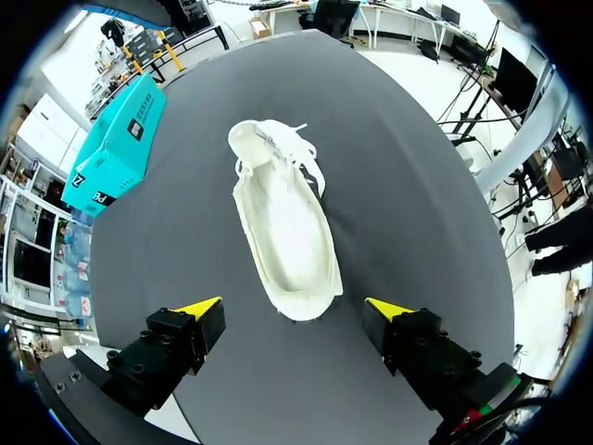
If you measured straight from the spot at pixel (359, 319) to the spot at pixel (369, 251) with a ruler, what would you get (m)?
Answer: The distance is about 0.091 meters.
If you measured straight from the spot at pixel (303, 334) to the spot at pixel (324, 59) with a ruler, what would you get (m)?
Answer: The distance is about 0.667 meters.
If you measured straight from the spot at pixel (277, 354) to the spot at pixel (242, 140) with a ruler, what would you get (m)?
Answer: The distance is about 0.257 meters.
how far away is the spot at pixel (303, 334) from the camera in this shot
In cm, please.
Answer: Roughly 22.8 centimeters from the viewpoint.
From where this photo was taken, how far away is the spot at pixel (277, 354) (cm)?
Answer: 22.3 centimeters or so.
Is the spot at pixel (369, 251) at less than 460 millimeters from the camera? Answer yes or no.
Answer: yes
